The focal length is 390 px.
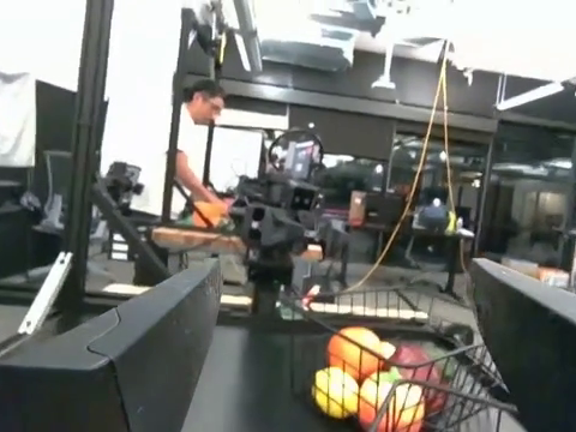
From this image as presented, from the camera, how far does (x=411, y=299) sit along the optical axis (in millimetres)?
4062

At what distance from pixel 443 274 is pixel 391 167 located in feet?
4.738

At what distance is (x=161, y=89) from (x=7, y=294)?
2.866m

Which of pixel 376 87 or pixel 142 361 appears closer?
pixel 142 361

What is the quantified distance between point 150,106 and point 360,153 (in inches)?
96.58

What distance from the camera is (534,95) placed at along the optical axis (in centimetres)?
460.1

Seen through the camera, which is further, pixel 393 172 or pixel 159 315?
pixel 393 172

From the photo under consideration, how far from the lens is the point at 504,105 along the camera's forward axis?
15.281ft

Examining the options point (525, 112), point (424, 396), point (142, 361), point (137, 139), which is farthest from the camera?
point (525, 112)

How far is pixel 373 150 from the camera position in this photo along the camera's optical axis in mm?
4709

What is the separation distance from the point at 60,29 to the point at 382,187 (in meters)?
3.535

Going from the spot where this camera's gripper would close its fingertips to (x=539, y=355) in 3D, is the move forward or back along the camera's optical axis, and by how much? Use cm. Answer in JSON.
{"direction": "back", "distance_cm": 3.2}

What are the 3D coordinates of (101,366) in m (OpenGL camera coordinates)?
(-0.027, -0.022, -0.059)

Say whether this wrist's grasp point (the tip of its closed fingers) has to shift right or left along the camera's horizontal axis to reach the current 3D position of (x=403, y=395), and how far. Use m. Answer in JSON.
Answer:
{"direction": "right", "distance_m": 0.110}

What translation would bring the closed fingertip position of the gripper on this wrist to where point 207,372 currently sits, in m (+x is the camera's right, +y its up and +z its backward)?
(-0.131, -0.202, -0.454)

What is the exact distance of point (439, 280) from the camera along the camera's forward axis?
4662 millimetres

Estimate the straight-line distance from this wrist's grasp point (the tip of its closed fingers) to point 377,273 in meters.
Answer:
4.742

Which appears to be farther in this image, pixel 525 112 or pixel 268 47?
pixel 525 112

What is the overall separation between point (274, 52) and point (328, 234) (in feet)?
14.056

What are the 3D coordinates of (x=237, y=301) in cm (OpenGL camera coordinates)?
(-10.6, -18.1, -84.2)

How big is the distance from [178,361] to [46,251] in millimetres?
3984

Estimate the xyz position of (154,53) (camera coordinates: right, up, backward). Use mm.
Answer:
(-1097, 1342, -3312)

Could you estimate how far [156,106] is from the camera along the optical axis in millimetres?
3302

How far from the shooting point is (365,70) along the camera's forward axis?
4.662 metres

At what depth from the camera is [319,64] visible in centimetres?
459.9

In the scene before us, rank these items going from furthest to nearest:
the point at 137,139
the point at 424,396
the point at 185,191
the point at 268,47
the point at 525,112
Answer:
the point at 525,112 > the point at 268,47 > the point at 137,139 > the point at 185,191 > the point at 424,396

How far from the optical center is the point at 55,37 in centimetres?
334.8
